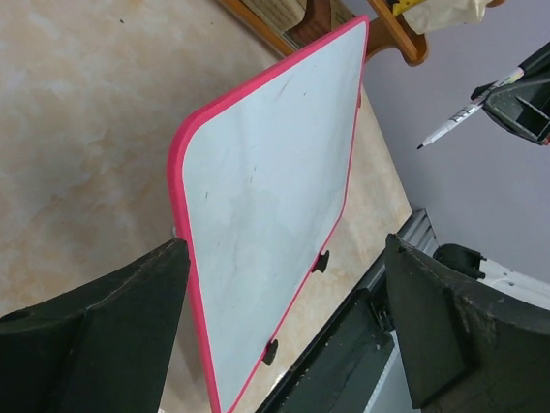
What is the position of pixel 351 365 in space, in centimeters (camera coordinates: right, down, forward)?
(10.6, 22.1, 53.0)

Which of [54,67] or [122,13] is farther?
[122,13]

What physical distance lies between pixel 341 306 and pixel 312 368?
0.116 metres

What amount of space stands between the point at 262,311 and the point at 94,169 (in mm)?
195

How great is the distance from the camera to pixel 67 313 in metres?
0.077

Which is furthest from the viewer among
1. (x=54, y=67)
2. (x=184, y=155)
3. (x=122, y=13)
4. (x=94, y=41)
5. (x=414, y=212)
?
(x=414, y=212)

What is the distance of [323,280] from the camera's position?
538mm

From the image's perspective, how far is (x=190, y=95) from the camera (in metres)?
0.432

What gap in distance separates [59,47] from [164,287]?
0.307m

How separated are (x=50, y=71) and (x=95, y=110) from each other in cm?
4.5

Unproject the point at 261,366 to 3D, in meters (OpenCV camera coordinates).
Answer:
(-0.014, 0.174, 0.415)

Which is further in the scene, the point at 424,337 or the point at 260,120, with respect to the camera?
the point at 260,120

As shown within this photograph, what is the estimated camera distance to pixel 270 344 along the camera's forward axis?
394mm

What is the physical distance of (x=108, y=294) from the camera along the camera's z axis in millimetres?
91

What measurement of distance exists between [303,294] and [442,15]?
461 millimetres

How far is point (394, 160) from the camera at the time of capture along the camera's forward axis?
91.2 cm

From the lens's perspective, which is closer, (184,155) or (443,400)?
(443,400)

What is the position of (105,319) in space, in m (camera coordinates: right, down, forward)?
(-0.037, 0.025, 0.083)

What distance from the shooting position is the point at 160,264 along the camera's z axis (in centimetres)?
11.8

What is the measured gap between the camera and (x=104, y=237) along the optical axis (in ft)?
1.045

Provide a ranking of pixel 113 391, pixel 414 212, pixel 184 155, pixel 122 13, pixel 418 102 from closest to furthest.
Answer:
pixel 113 391
pixel 184 155
pixel 122 13
pixel 418 102
pixel 414 212

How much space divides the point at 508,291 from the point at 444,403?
1.805 feet

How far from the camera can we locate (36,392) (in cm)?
6.2
